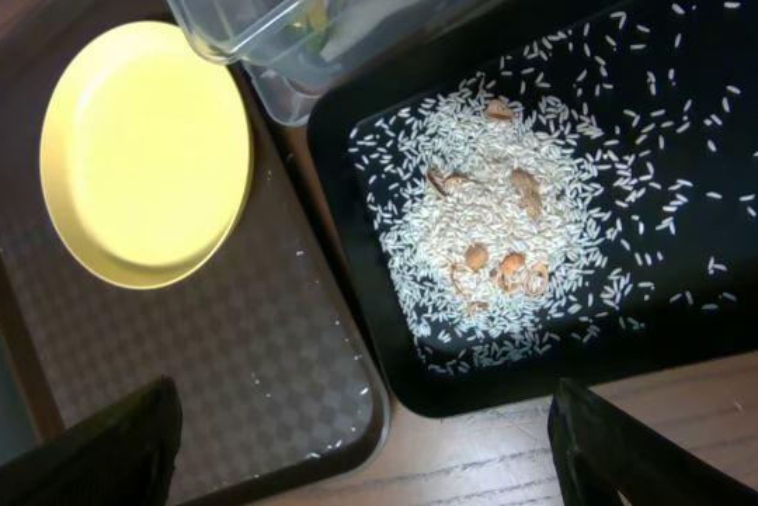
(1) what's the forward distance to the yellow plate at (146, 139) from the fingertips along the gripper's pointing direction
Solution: 26.8 cm
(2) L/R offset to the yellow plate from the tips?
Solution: left by 16.0 cm
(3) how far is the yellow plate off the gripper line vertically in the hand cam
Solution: up by 0.6 cm
